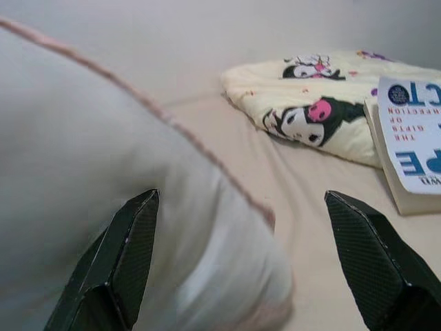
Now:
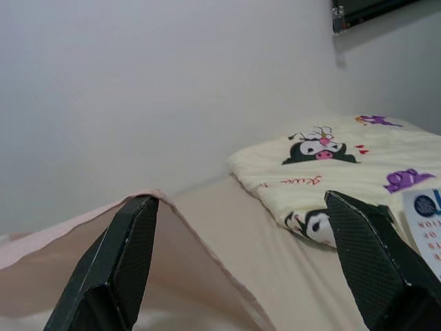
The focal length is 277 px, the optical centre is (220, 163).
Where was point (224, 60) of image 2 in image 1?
out of view
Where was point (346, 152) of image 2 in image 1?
[339, 75]
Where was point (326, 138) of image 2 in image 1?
[322, 64]
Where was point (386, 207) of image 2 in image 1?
[363, 105]
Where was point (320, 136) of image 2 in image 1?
[316, 62]
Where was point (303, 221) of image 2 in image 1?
[280, 116]
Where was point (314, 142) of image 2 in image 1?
[309, 67]
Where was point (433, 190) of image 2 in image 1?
[411, 83]
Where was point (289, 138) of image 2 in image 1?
[285, 61]
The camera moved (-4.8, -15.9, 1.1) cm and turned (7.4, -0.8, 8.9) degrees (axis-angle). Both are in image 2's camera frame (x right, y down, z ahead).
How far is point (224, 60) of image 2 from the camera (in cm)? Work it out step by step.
Same point in image 1: out of view, so can't triangulate
Depth ≈ 86.1 cm
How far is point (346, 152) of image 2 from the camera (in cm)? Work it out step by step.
Same point in image 1: (339, 75)
Lens distortion: small
Corrected for the turn = (339, 75) rotated by (-7.4, 0.8, -8.9) degrees = (327, 96)
Parallax in y = 96 − 152 = -56 px
Pixels from centre = 96 − 163 = -67 px
Depth = (focal length × move down − pixels from centre × move ahead) ÷ parallax = (277 × (-15.9) − (-67) × 1.1) ÷ (-56) = (-4404.3 − (-73.7)) ÷ (-56) = -4330.6 ÷ (-56) = 77.3 cm
